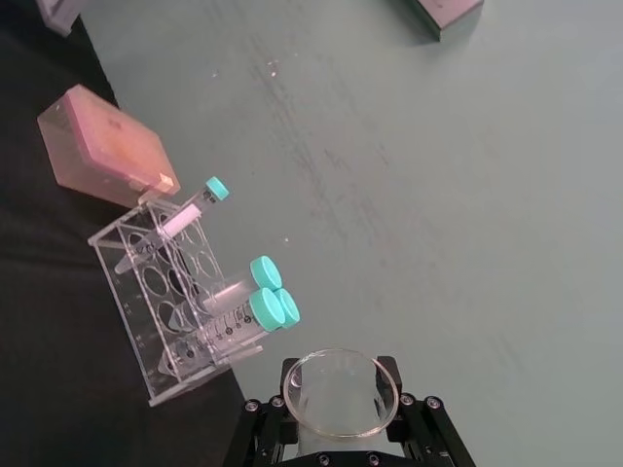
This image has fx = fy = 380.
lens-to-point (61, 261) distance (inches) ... 11.8
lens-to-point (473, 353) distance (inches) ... 24.2
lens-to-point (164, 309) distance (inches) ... 13.4
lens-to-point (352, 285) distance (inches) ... 26.9
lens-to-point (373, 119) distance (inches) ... 28.1
